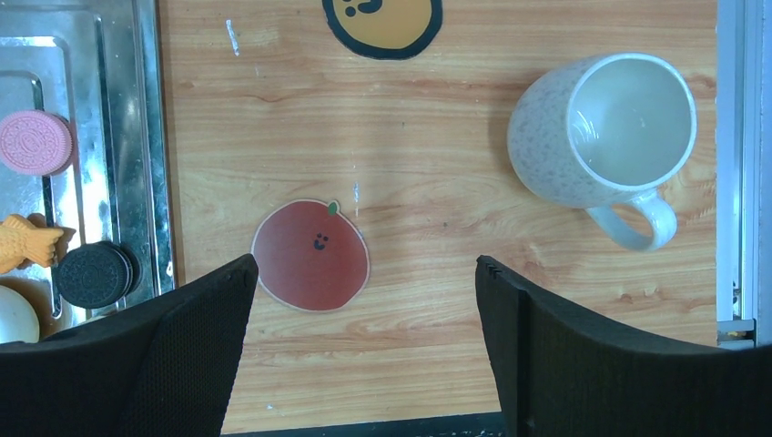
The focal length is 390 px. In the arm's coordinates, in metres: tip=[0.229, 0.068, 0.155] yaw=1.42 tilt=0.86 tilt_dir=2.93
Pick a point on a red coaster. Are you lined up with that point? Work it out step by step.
Red coaster: at (310, 255)
Spot straight below the gripper: (360, 239)
Offset right in the image ≈ -0.038 m
Offset up in the image ≈ -0.012 m
Image right, in the arm's axes = (cos(yaw), sin(yaw)) = (cos(1.42), sin(1.42)) = (0.150, 0.989)
Image up, in the arm's axes = (-sin(yaw), cos(yaw)) = (-0.989, 0.150)
Move = offset right × image right + offset up × image up = -0.038 × (0.150, 0.989) + (-0.012) × (-0.989, 0.150) = (0.006, -0.039) m
New position = tip + move = (0.229, 0.068) + (0.006, -0.039) = (0.235, 0.029) m
Distance to move = √(0.006² + (-0.039)²) = 0.039 m
Lined up (within 0.02 m)? 0.039 ≥ 0.02, so no
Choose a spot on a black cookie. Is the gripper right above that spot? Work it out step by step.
Black cookie: at (94, 273)
Spot straight below the gripper: (360, 239)
Offset right in the image ≈ -0.185 m
Offset up in the image ≈ -0.022 m
Image right, in the arm's axes = (cos(yaw), sin(yaw)) = (cos(1.42), sin(1.42)) = (0.150, 0.989)
Image up, in the arm's axes = (-sin(yaw), cos(yaw)) = (-0.989, 0.150)
Move = offset right × image right + offset up × image up = -0.185 × (0.150, 0.989) + (-0.022) × (-0.989, 0.150) = (-0.006, -0.186) m
New position = tip + move = (0.229, 0.068) + (-0.006, -0.186) = (0.223, -0.118) m
Distance to move = √((-0.006)² + (-0.186)²) = 0.186 m
Lined up (within 0.02 m)? 0.186 ≥ 0.02, so no
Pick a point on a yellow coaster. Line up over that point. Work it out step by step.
Yellow coaster: at (382, 17)
Spot straight below the gripper: (360, 239)
Offset right in the image ≈ 0.016 m
Offset up in the image ≈ 0.164 m
Image right, in the arm's axes = (cos(yaw), sin(yaw)) = (cos(1.42), sin(1.42)) = (0.150, 0.989)
Image up, in the arm's axes = (-sin(yaw), cos(yaw)) = (-0.989, 0.150)
Move = offset right × image right + offset up × image up = 0.016 × (0.150, 0.989) + 0.164 × (-0.989, 0.150) = (-0.160, 0.040) m
New position = tip + move = (0.229, 0.068) + (-0.160, 0.040) = (0.069, 0.108) m
Distance to move = √((-0.160)² + 0.040²) = 0.165 m
Lined up before moving (within 0.02 m)? 0.165 ≥ 0.02, so no
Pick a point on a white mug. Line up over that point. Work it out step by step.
White mug: at (601, 127)
Spot straight below the gripper: (360, 239)
Offset right in the image ≈ 0.175 m
Offset up in the image ≈ 0.084 m
Image right, in the arm's axes = (cos(yaw), sin(yaw)) = (cos(1.42), sin(1.42)) = (0.150, 0.989)
Image up, in the arm's axes = (-sin(yaw), cos(yaw)) = (-0.989, 0.150)
Move = offset right × image right + offset up × image up = 0.175 × (0.150, 0.989) + 0.084 × (-0.989, 0.150) = (-0.057, 0.186) m
New position = tip + move = (0.229, 0.068) + (-0.057, 0.186) = (0.172, 0.254) m
Distance to move = √((-0.057)² + 0.186²) = 0.195 m
Lined up before moving (within 0.02 m)? 0.195 ≥ 0.02, so no
